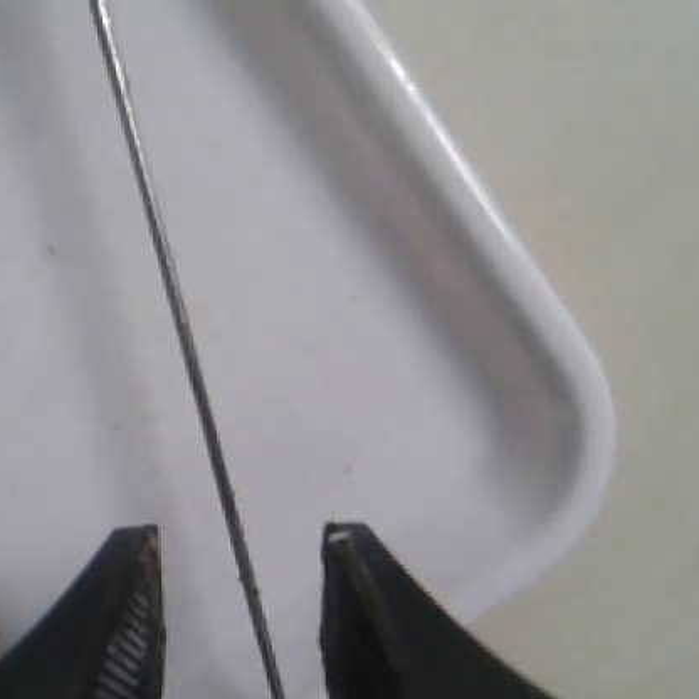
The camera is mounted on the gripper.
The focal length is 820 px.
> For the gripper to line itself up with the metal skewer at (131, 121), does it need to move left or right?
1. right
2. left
2. left
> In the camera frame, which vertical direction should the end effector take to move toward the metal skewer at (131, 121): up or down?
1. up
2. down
1. up
